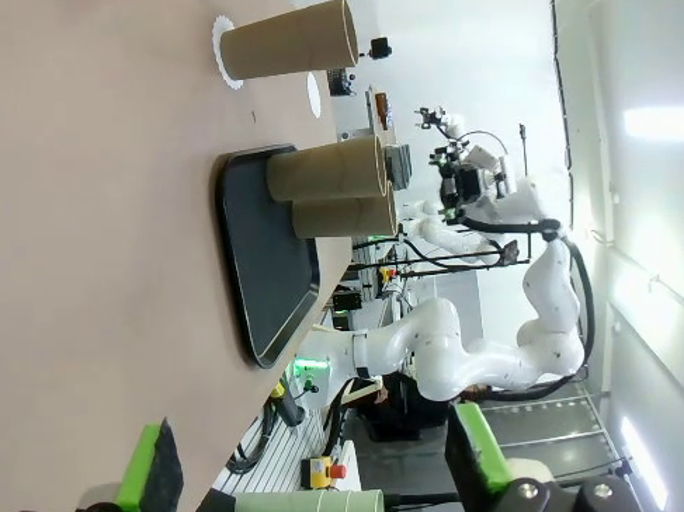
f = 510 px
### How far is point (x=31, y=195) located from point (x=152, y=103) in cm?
18

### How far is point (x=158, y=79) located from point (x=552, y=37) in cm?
362

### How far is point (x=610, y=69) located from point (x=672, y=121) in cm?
98

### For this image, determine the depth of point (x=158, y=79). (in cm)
43

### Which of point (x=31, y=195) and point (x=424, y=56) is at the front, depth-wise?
point (x=31, y=195)

